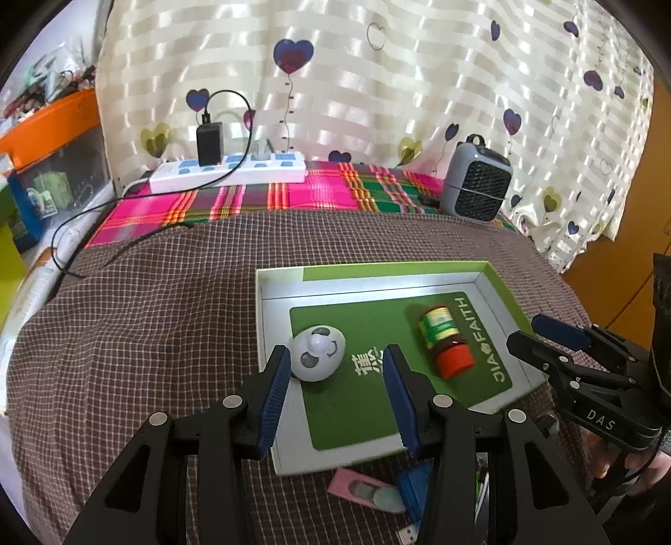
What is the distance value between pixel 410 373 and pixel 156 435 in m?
0.09

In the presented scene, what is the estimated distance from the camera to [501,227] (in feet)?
1.35

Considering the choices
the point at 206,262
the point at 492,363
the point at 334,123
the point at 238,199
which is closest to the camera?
the point at 492,363

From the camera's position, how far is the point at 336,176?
42.3 cm

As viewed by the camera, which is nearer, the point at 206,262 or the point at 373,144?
the point at 206,262

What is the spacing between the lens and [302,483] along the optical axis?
0.12 metres

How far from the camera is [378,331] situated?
21.0 cm

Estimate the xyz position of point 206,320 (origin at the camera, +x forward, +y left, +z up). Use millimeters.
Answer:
(191, 104, -29)

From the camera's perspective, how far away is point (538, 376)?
0.640 ft

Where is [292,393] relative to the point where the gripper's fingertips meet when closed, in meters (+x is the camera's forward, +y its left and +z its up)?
(0.034, 0.029, -0.039)

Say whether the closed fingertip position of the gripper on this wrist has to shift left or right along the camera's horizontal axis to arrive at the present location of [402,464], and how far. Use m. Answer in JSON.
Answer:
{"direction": "right", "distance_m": 0.046}

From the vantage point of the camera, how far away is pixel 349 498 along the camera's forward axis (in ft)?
0.35

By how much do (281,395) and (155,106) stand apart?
1.646 feet

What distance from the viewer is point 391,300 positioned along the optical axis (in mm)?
236

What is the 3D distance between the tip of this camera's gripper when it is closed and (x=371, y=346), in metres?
0.08

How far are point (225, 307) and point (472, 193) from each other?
0.37 meters

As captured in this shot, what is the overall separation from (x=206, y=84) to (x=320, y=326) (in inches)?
17.47

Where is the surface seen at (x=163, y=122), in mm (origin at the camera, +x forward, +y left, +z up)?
(323, 310, 295)

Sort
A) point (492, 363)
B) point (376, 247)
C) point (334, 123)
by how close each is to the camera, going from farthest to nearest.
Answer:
point (334, 123)
point (376, 247)
point (492, 363)

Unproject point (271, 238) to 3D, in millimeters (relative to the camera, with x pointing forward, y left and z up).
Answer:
(274, 68, 51)

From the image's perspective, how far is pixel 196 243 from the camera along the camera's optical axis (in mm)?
235

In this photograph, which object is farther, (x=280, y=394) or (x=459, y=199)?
(x=459, y=199)

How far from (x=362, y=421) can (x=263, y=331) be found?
95mm

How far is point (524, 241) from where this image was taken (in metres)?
0.40

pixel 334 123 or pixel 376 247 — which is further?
pixel 334 123

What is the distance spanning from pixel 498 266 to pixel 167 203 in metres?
0.49

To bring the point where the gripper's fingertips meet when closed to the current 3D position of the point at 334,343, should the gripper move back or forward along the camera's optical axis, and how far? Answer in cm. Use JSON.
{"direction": "forward", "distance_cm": 4.2}
